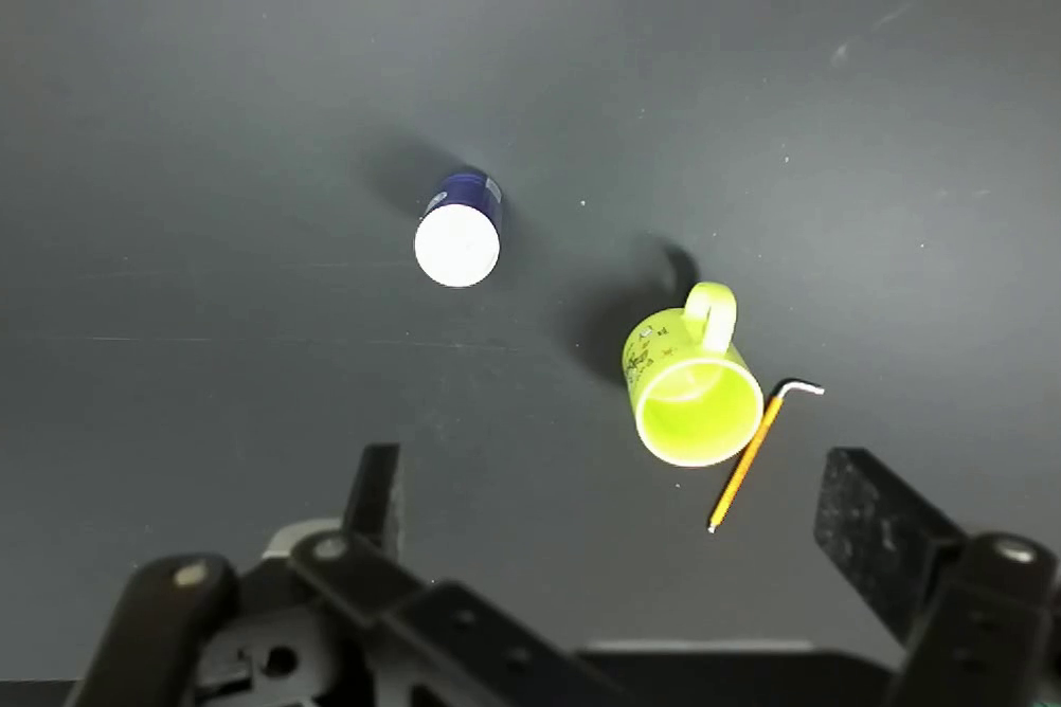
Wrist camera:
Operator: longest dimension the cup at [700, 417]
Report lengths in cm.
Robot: 12.3 centimeters.
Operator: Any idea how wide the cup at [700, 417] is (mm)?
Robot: 81 millimeters.
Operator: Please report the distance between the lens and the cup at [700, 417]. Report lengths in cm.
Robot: 58.9 centimeters.
